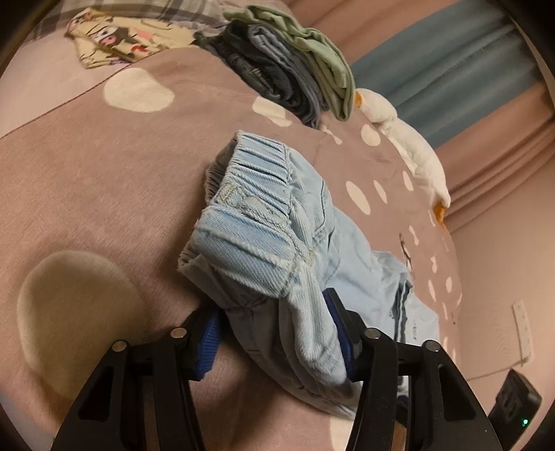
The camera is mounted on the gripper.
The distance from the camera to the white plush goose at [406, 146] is 694mm.
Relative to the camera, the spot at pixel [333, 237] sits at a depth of 142mm.
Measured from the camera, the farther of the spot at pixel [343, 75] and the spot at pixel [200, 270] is the spot at pixel [343, 75].
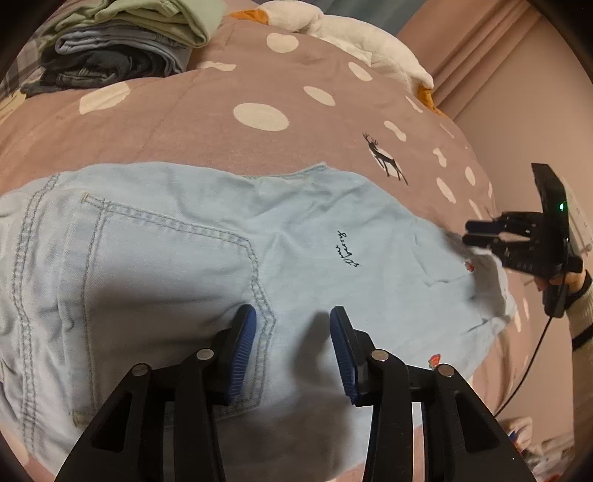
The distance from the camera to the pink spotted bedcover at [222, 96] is 217mm.
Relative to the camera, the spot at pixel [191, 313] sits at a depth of 98mm.
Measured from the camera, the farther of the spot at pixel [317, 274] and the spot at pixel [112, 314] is the spot at pixel [317, 274].
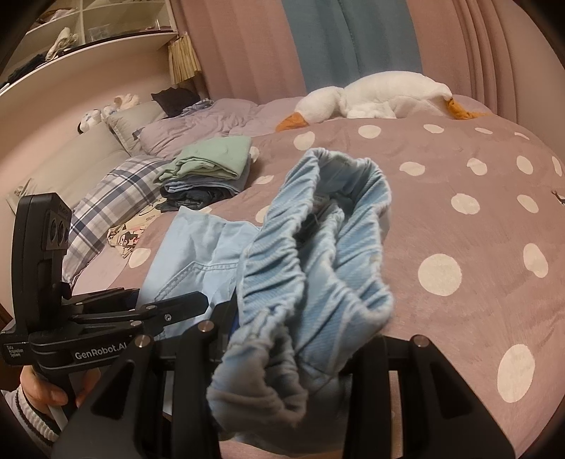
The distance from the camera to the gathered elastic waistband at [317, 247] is 80mm.
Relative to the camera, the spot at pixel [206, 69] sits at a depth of 1260mm.
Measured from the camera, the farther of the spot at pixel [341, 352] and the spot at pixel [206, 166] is the spot at pixel [206, 166].
